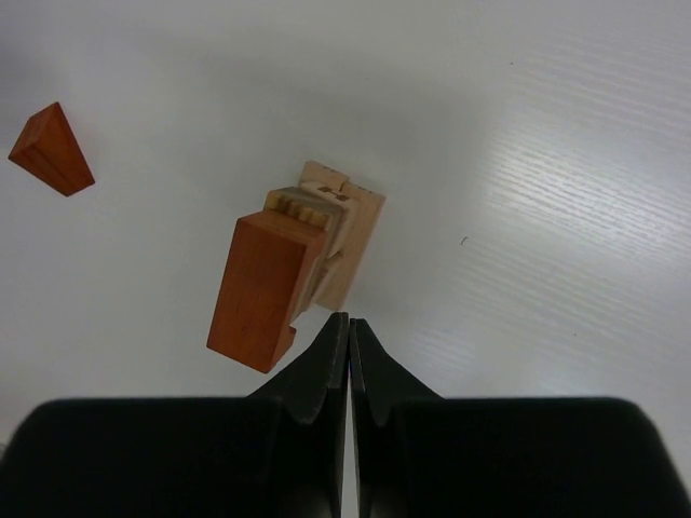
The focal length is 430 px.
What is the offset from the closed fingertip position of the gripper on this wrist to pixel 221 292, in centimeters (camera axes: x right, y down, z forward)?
(-5.0, -1.0, 2.3)

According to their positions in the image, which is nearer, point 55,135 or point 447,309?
point 447,309

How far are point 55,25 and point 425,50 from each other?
0.790 ft

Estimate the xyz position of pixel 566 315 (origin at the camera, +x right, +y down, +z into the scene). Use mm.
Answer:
(121, 29, 241)

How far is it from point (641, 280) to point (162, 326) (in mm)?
309

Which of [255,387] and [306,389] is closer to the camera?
[306,389]

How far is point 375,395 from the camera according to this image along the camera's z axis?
77 mm

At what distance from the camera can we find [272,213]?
18.4cm

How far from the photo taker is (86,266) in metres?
0.313

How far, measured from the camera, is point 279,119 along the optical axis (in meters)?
0.253

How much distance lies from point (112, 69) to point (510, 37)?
0.795 ft

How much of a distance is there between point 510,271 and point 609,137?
0.279ft

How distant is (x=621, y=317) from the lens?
23.4 centimetres

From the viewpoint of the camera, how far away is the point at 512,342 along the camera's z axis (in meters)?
0.252

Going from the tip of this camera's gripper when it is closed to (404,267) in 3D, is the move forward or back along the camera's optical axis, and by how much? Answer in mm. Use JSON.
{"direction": "forward", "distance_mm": 108}

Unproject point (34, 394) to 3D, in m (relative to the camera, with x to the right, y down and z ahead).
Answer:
(-0.273, 0.111, 0.359)

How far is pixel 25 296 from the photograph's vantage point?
1.099 ft

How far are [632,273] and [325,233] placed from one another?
169 mm

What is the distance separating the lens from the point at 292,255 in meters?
0.161

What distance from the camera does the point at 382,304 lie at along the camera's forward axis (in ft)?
0.871

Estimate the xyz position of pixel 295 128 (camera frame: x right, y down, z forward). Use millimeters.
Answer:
(-35, -81, 252)

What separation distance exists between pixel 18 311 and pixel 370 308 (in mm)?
292

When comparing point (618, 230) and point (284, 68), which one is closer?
point (618, 230)

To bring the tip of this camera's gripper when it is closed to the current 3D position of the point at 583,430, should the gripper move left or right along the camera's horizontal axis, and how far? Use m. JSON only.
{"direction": "right", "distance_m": 0.020}

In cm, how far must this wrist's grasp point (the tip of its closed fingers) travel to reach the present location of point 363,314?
12.2

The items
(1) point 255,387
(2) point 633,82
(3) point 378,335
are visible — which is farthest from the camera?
(1) point 255,387

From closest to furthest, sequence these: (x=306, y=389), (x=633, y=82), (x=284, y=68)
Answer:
1. (x=306, y=389)
2. (x=633, y=82)
3. (x=284, y=68)
